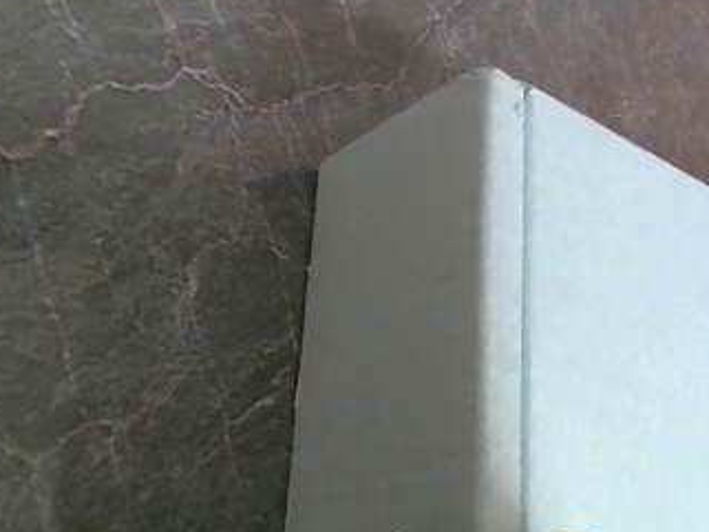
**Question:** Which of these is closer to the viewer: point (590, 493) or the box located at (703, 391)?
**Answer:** point (590, 493)

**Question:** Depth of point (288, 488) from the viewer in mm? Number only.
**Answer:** 121

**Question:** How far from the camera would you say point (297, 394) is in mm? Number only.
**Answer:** 126

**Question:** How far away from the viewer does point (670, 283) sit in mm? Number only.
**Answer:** 123

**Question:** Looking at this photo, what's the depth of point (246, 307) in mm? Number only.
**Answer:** 122

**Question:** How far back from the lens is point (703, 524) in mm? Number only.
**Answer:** 114

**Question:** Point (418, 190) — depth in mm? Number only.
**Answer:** 114

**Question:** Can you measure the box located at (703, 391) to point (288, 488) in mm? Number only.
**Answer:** 61

